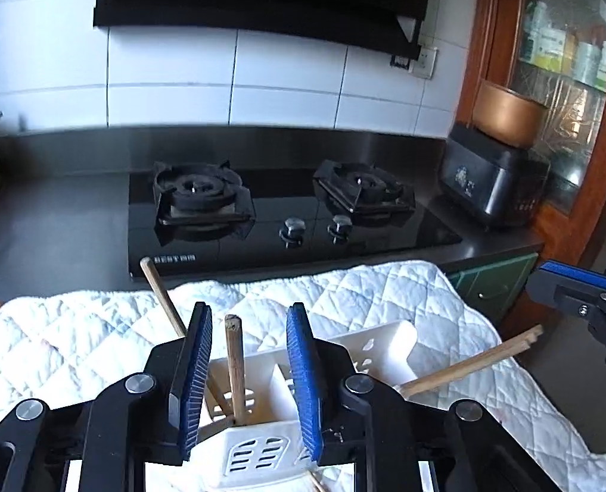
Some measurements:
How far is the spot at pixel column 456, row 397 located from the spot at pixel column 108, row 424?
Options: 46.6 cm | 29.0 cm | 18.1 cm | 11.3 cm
46.6 cm
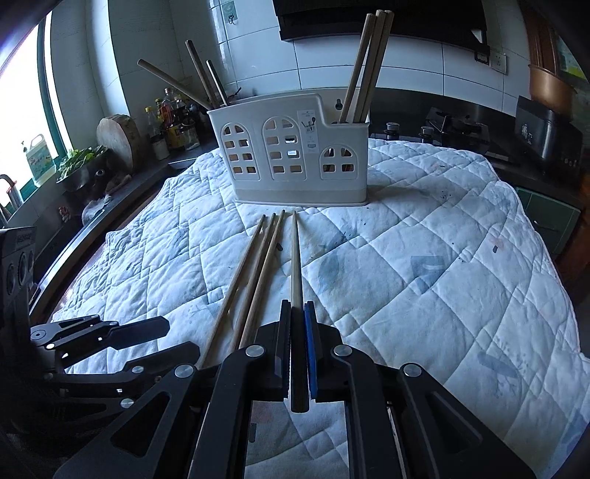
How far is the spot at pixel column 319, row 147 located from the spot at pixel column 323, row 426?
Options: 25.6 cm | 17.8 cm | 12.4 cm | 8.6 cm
25.6 cm
